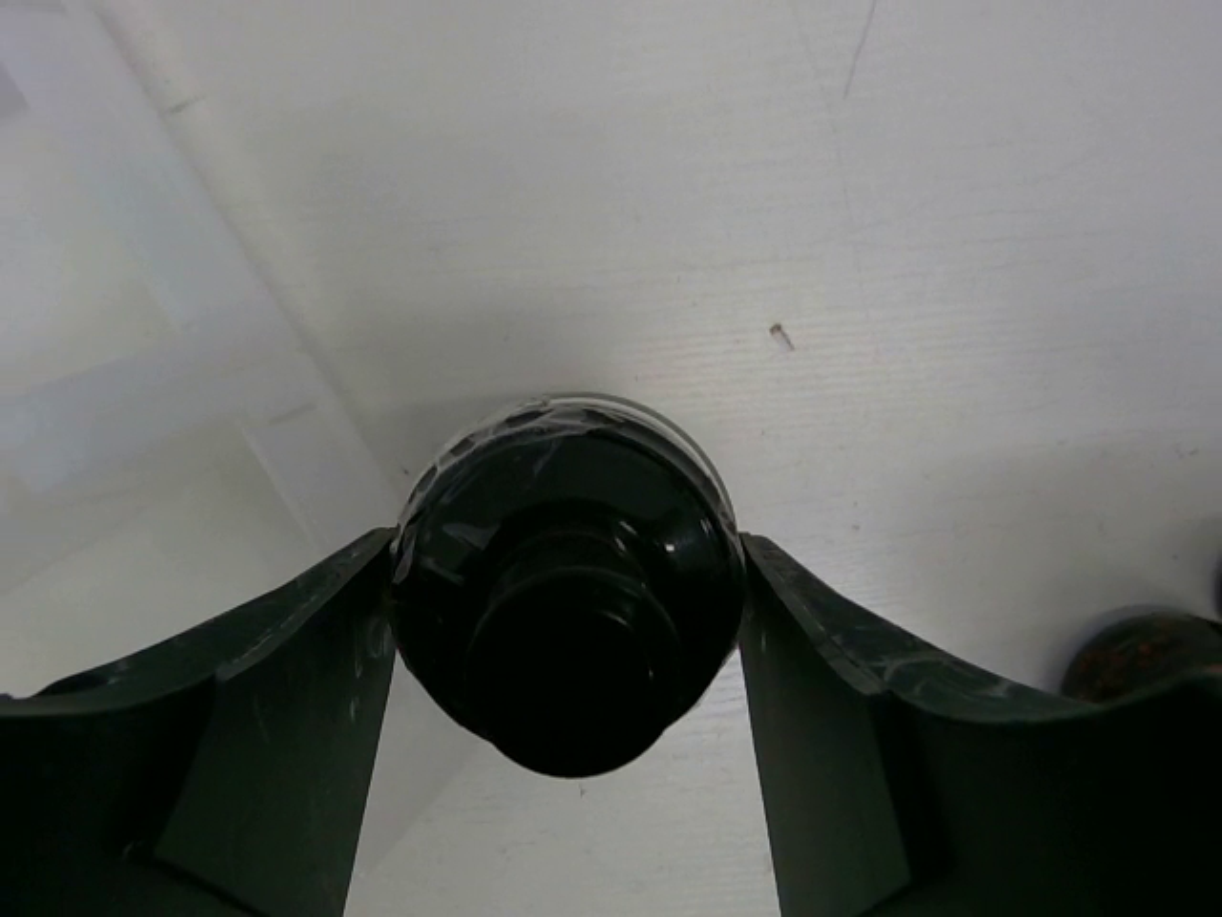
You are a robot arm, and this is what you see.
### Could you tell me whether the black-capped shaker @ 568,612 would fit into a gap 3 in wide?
yes

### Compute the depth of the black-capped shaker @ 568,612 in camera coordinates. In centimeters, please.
10.4

